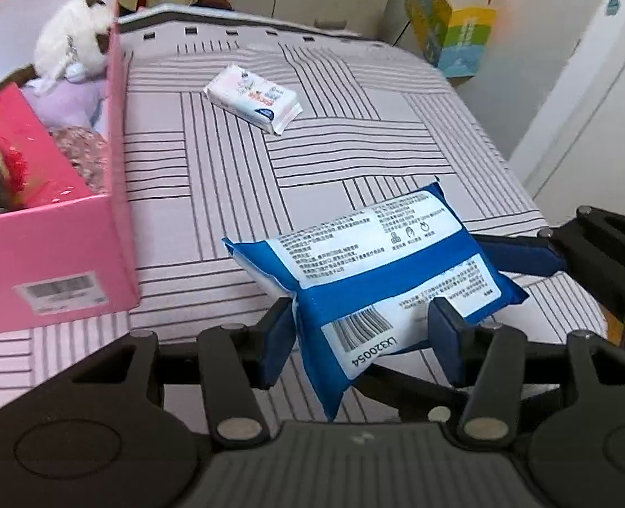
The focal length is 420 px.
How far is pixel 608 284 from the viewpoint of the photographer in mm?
137

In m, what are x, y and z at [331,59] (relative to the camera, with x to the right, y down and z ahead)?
(0.020, -0.233, 0.471)

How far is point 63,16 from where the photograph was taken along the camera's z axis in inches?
10.85

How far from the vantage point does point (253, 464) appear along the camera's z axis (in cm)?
5.4

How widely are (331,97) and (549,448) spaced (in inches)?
16.26

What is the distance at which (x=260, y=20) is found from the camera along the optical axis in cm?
53.1

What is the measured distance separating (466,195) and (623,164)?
80.0 cm

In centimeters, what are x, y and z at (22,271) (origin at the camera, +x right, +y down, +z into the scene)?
(-14.8, 1.3, 17.7)

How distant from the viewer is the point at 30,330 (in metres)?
0.225

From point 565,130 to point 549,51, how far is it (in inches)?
7.13

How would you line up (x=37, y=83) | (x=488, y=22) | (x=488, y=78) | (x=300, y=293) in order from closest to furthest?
(x=300, y=293)
(x=37, y=83)
(x=488, y=22)
(x=488, y=78)

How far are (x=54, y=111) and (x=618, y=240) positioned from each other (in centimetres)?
38.4

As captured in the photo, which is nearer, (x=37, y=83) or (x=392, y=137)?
(x=37, y=83)

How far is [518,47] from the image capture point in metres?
0.672

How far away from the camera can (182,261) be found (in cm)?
28.1

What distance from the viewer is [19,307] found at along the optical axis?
0.201m

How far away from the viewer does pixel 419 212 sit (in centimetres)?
19.3

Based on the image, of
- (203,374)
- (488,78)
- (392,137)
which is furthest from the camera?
(488,78)

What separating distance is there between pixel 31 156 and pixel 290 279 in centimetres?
23.4

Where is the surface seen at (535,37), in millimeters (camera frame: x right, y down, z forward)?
(408, -397, 626)

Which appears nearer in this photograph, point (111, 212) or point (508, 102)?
point (111, 212)

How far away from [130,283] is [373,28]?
1192 mm

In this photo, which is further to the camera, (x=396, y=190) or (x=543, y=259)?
(x=396, y=190)
